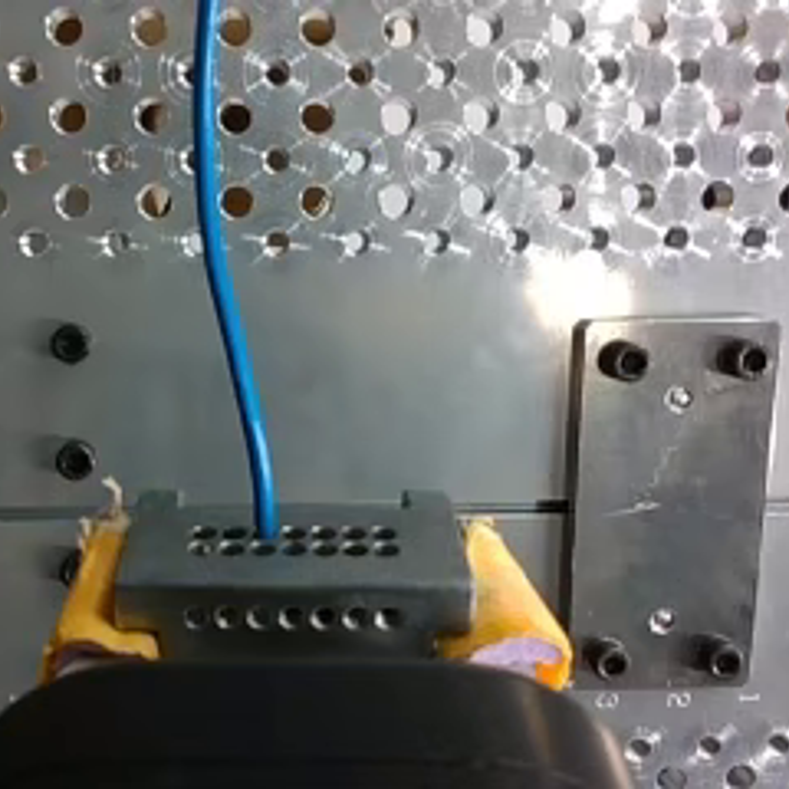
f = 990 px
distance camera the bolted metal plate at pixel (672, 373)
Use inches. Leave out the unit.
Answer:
9.9
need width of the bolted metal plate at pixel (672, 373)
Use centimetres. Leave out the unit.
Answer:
5.0
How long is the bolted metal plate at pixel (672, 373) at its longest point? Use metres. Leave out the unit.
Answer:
0.099
